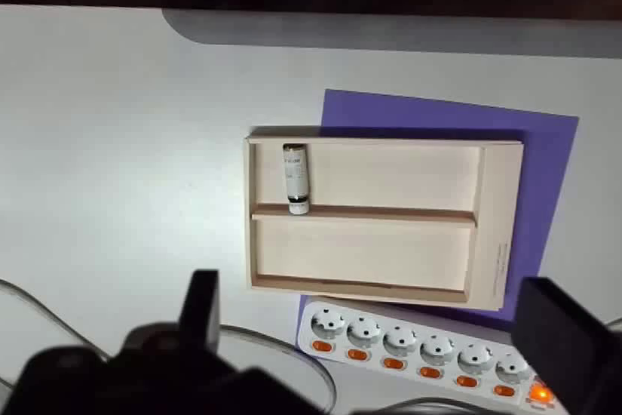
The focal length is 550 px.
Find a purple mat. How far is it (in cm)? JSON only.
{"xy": [546, 176], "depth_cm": 58.5}
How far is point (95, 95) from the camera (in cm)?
64.1
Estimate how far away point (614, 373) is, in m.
0.101
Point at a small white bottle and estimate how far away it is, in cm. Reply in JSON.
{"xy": [296, 178], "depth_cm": 61.2}
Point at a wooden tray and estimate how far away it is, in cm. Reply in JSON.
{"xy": [362, 214], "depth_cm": 62.3}
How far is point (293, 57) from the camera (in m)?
0.591
